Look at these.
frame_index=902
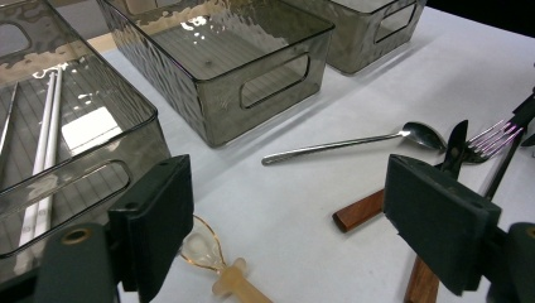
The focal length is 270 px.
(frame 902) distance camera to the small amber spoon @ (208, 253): 19.5 centimetres
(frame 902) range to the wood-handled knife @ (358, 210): 20.8 centimetres
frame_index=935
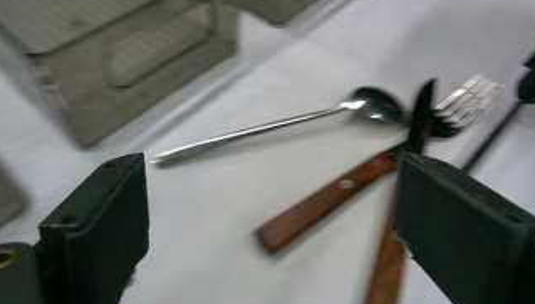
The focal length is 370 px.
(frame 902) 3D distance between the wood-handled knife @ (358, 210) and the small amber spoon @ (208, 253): 11.6 centimetres
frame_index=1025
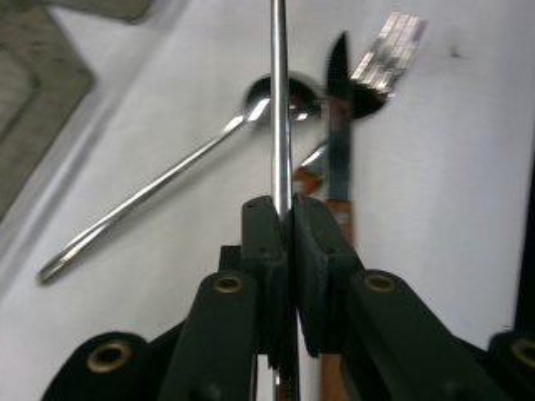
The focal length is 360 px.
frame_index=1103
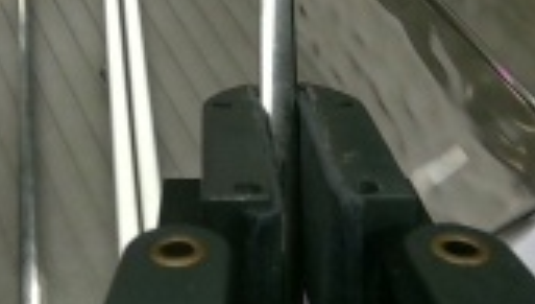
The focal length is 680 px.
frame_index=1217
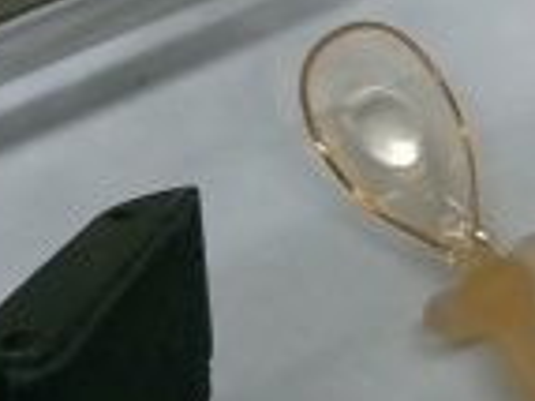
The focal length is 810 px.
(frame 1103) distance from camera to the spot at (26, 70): 25.0 centimetres
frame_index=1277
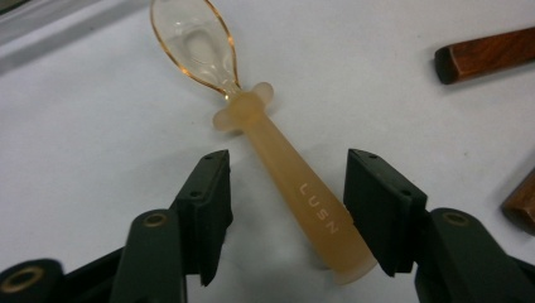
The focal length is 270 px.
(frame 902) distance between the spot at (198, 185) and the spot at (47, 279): 18.5 centimetres
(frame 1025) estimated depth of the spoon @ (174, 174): 19.2 centimetres
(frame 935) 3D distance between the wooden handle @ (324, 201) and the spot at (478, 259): 13.5 centimetres
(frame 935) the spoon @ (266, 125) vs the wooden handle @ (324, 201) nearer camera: the wooden handle
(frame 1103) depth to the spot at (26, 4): 26.6 centimetres
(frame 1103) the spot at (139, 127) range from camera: 23.7 centimetres
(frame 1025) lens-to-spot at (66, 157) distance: 20.3 centimetres
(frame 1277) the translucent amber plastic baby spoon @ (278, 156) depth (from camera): 10.5 centimetres
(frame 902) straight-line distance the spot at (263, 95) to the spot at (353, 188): 14.2 centimetres
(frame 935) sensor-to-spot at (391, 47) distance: 31.7 centimetres
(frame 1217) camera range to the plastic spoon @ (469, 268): 14.7 centimetres
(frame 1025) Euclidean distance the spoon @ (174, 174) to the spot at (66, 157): 6.8 centimetres
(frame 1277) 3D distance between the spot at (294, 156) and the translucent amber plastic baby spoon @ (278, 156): 0.6 centimetres
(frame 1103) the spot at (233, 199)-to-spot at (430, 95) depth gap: 12.9 centimetres
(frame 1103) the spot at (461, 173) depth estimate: 21.3 centimetres
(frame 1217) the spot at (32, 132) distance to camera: 16.8 centimetres
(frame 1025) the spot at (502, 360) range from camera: 5.6 centimetres
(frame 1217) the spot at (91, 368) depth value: 7.4 centimetres
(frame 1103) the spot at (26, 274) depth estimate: 21.2 centimetres
